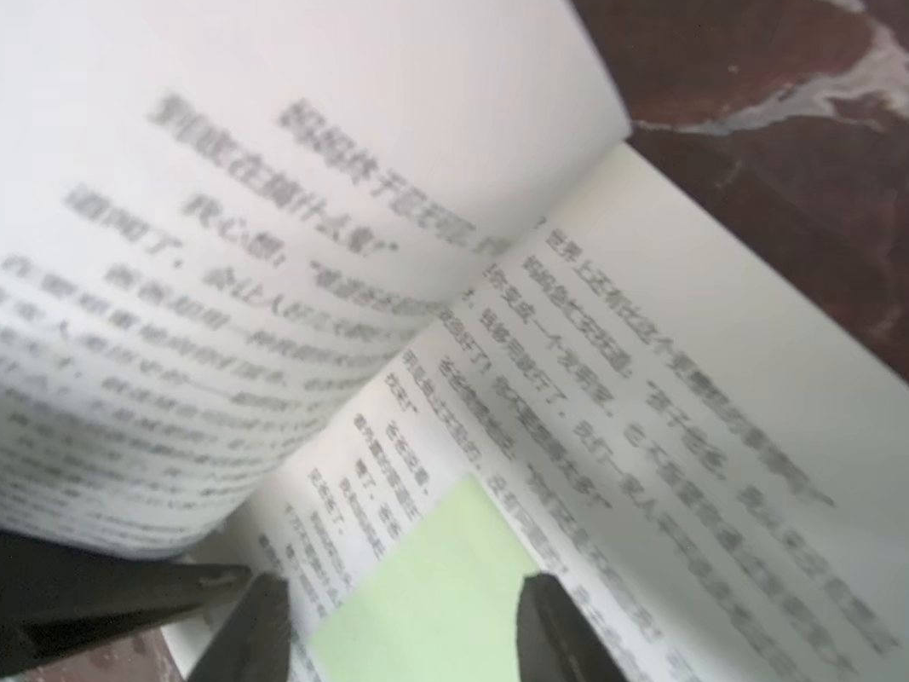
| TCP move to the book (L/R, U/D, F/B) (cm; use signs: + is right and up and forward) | (-2.8, +8.0, -0.3) |
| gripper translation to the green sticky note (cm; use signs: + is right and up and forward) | (+0.3, -5.4, +2.7) |
